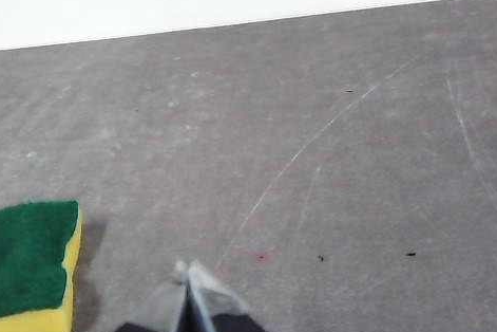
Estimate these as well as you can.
- How far is the sponge from the tool's pointing line, up or down, in the wrist camera image? Round it.
- Down 8 centimetres.
- Would the gripper have to move left or right to meet the sponge?
- Left.
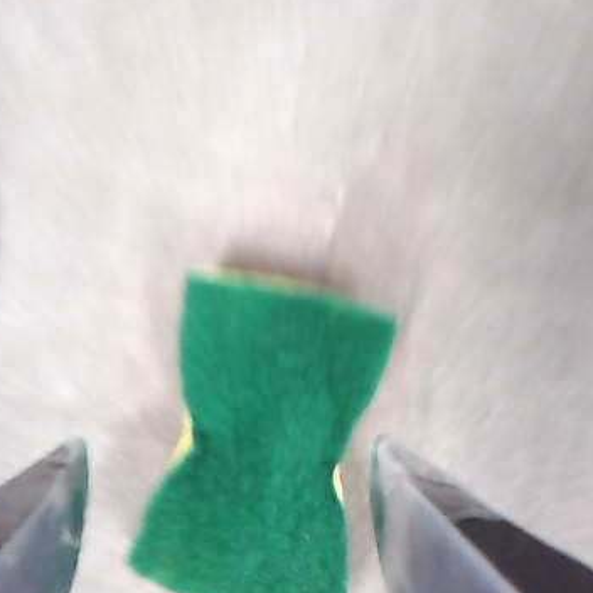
- Would the gripper have to move left or right to meet the sponge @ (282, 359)?
- Right.
